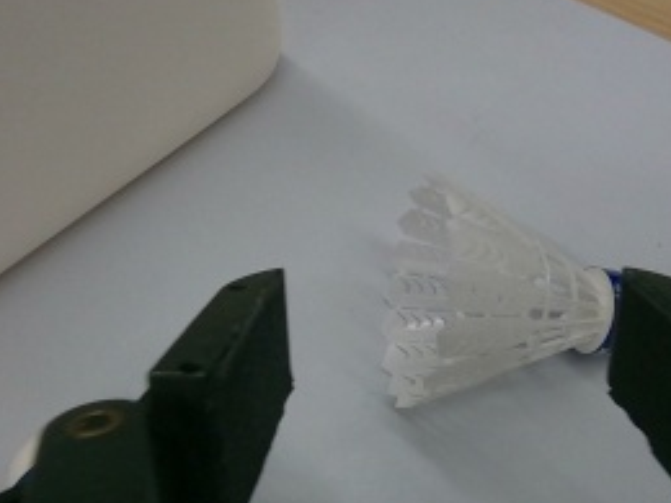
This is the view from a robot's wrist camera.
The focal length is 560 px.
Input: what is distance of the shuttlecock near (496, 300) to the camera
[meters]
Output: Somewhere near 0.135 m.
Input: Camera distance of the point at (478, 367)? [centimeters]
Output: Looks like 15.1 cm.
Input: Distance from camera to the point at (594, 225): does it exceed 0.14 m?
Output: Yes.
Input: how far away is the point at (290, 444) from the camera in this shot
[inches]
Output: That's 6.4 in.
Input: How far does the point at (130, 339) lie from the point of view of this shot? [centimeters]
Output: I'd say 18.8 cm.
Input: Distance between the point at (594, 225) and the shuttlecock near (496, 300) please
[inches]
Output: Roughly 3.2 in in a straight line.
